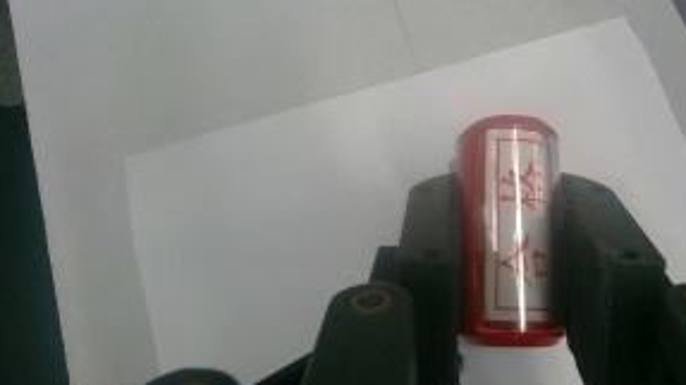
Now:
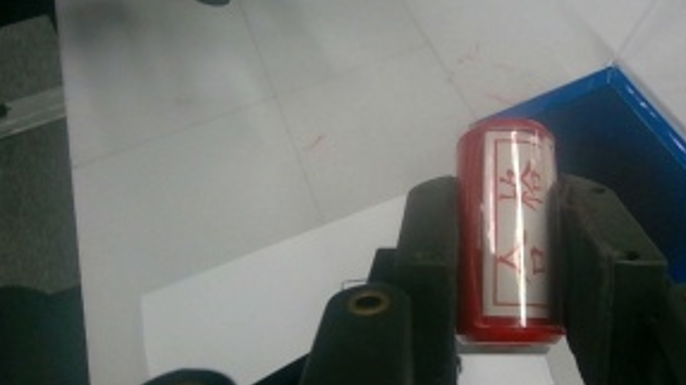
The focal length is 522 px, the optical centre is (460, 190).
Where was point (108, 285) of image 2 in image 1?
[73, 132]
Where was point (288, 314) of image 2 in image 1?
[361, 214]
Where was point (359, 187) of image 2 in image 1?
[478, 12]
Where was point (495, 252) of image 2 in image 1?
moved
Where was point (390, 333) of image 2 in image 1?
on the gripper
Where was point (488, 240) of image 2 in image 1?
moved
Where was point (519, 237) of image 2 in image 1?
moved
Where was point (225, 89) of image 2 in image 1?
out of view
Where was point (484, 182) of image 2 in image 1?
moved
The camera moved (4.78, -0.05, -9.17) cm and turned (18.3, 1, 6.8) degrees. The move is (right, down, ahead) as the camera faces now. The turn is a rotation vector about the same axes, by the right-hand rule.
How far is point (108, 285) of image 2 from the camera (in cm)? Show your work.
Same point in image 1: (73, 132)
Lens distortion: small
With the camera's turn undone = (73, 132) rotated by (-18.3, -1, -6.8) degrees = (52, 350)
Shift in y = 350 - 285 = 65 px
Pixels from centre = 350 - 190 = 160 px
Depth = (focal length * move down - pixels from centre * move ahead) / shift = (522 * (-0.05) - 160 * (-9.17)) / 65 = (-26.1 - (-1467.2)) / 65 = 1441.1 / 65 = 22.2 cm
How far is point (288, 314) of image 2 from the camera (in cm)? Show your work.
Same point in image 1: (361, 214)
Lens distortion: small
With the camera's turn undone = (361, 214) rotated by (-18.3, -1, -6.8) degrees = (358, 403)
Shift in y = 403 - 314 = 89 px
Pixels from centre = 403 - 190 = 213 px
Depth = (focal length * move down - pixels from centre * move ahead) / shift = (522 * (-0.05) - 213 * (-9.17)) / 89 = (-26.1 - (-1953.21)) / 89 = 1927.11 / 89 = 21.7 cm
